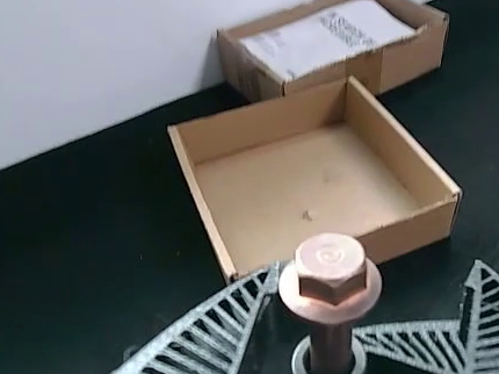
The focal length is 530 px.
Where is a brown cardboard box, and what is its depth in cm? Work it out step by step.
Location: (393, 65)
Opposite edges: (224, 73), (447, 20)
Apparent span = √((447 − 224)² + (73 − 20)²) = 229 px
Real span ≈ 21.6 cm
Depth = focal length × real span ÷ apparent span = 530 × 21.6 ÷ 229 = 50.0 cm
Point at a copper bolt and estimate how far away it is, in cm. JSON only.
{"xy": [330, 286], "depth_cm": 10.2}
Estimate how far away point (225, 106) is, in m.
0.474
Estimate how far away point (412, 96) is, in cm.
49.3
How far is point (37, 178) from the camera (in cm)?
39.5
